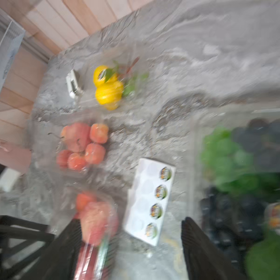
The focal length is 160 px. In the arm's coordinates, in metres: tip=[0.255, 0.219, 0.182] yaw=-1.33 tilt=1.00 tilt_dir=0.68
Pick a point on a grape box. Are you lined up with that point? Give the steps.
Grape box: pixel (269, 155)
Going straight down, the gripper lands at: (199, 218)
Error right in the image ≈ 0.088 m
Error up in the image ≈ 0.055 m
Image right, in the arm's axes = (cos(yaw), sin(yaw)) = (cos(-1.33), sin(-1.33)) = (0.238, -0.971)
Image up, in the arm's axes = (-sin(yaw), cos(yaw)) = (0.971, 0.238)
Move = error right * image right + error up * image up = 0.088 * (0.238, -0.971) + 0.055 * (0.971, 0.238) = (0.074, -0.072) m
New position = tip + move = (0.255, 0.219) + (0.074, -0.072) = (0.329, 0.147) m
Distance to move = sqrt(0.074^2 + (-0.072)^2) = 0.103 m
Lined up (within 0.02 m)? 0.103 >= 0.02, so no
